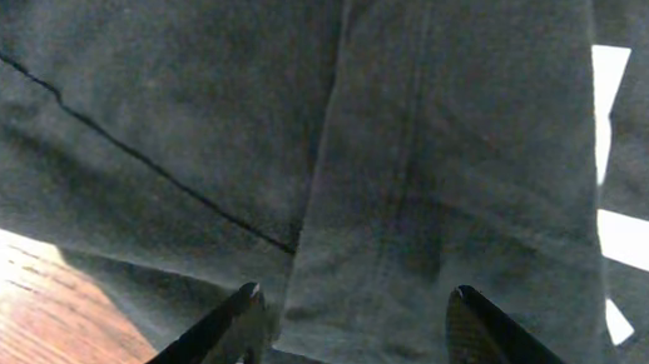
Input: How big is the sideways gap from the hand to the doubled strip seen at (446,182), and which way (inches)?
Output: 1.0 inches right.
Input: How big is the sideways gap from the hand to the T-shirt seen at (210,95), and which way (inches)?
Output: 1.7 inches left.
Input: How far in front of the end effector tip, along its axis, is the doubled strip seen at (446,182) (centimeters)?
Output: 3.2 centimeters.
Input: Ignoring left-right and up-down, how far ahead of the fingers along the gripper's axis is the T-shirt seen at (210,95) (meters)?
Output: 0.045 meters.
